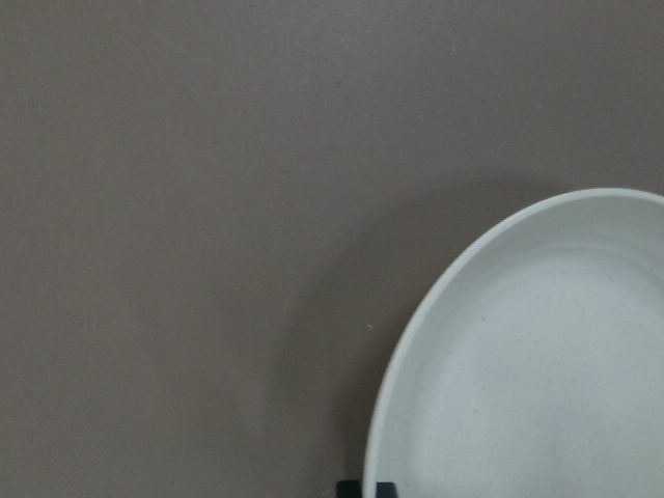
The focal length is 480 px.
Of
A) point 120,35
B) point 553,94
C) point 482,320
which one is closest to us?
point 120,35

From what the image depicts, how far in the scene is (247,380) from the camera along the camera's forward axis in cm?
15.7

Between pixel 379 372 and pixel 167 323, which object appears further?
pixel 379 372

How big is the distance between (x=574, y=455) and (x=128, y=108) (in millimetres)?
198

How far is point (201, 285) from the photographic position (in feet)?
0.506

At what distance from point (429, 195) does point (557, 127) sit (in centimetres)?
6.7

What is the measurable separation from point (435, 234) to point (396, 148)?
0.035 metres

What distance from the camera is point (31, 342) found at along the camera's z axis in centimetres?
13.9

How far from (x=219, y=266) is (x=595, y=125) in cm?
16.6

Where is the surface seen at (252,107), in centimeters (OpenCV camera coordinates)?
(-2.7, -4.8, 16.1)

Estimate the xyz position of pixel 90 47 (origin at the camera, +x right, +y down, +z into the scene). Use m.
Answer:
(-0.074, -0.063, 0.147)

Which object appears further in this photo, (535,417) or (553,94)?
(553,94)

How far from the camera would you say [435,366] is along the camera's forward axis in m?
0.166

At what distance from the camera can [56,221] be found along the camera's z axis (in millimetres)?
143

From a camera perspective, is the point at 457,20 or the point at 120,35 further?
the point at 457,20

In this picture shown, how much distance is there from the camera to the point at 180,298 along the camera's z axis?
152mm

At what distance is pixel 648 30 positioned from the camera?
0.708 ft

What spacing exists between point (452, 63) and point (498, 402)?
127 mm

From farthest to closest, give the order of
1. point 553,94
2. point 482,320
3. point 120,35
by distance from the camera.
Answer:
1. point 553,94
2. point 482,320
3. point 120,35

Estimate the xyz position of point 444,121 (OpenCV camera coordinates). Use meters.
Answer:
(0.042, -0.049, 0.183)

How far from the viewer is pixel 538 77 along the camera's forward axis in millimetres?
197

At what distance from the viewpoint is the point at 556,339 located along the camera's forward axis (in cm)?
18.1

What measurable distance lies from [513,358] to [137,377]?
0.420 ft
